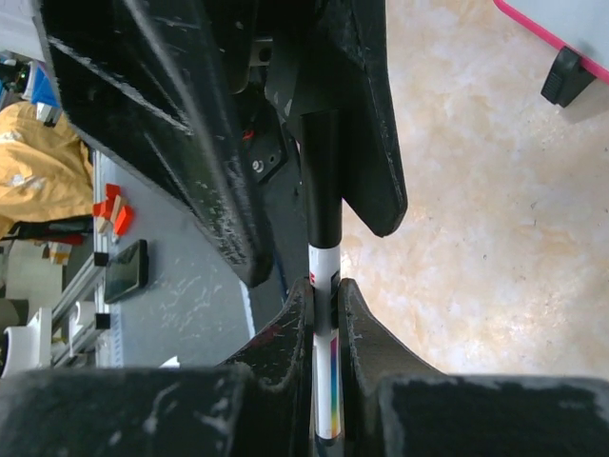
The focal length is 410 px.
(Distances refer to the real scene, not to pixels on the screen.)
straight-line distance point [238, 391] to point [564, 250]: 10 in
point [60, 212]/point [238, 391] closer to camera: Point [238, 391]
depth at point [158, 339]: 24 in
closest to lens, point [59, 138] or point [207, 228]: Point [207, 228]
